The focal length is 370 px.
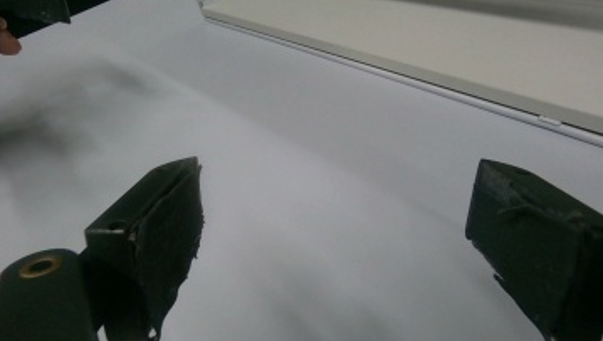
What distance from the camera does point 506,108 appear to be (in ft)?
0.656

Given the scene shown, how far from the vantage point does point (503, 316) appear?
0.132m

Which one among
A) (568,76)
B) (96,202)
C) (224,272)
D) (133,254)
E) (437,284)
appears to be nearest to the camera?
(133,254)

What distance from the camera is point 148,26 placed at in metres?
0.412

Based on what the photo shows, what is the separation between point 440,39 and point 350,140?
0.323 feet

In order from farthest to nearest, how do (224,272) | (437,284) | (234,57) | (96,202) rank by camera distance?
(234,57) > (96,202) > (224,272) > (437,284)

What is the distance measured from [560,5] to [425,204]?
18.0 centimetres

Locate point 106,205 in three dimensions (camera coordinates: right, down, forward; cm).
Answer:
(-11.6, 2.1, 21.5)

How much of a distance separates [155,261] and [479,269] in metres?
0.127

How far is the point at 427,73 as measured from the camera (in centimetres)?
22.3

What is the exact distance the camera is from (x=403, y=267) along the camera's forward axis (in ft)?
0.500

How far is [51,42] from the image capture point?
1.438 ft

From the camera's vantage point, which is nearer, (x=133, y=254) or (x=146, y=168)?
(x=133, y=254)

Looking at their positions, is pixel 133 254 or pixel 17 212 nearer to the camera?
pixel 133 254

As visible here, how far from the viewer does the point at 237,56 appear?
316 millimetres

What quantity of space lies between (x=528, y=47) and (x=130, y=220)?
0.238 meters

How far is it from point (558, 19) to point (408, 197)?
0.163 metres

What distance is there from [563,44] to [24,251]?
330 mm

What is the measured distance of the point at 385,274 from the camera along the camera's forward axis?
0.499 feet

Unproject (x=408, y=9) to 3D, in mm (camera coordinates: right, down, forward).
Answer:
(83, -125, 280)

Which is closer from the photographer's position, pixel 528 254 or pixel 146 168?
pixel 528 254

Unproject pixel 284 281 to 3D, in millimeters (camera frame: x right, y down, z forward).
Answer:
(-7, 48, 159)

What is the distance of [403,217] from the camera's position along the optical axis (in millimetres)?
170
